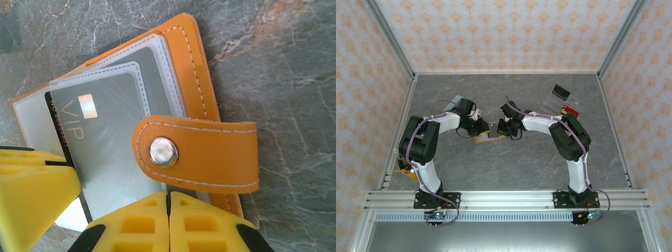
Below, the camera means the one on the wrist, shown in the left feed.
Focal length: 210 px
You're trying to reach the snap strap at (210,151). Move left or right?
The snap strap at (210,151)? right.

